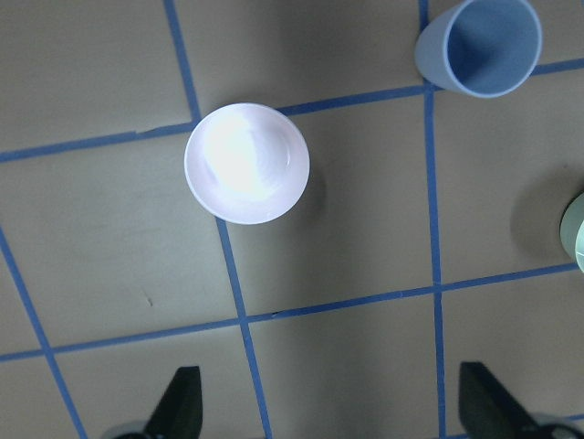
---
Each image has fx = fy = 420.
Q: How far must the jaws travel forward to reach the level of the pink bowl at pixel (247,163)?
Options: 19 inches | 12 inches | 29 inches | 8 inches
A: 12 inches
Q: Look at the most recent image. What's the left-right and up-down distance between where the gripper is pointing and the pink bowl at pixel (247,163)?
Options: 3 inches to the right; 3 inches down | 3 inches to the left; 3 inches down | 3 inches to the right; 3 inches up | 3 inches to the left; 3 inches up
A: 3 inches to the left; 3 inches up
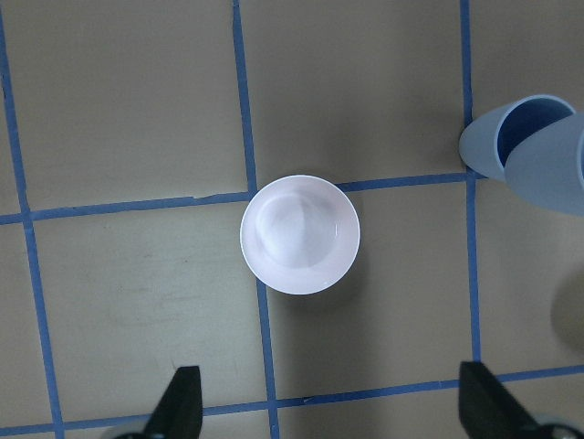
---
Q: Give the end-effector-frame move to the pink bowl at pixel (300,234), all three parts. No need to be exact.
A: 0 inches to the left; 0 inches up; 12 inches forward
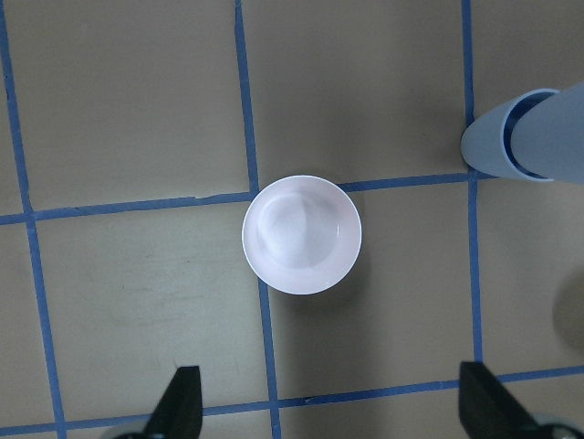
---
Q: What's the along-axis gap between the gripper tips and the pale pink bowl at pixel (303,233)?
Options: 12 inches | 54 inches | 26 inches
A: 12 inches
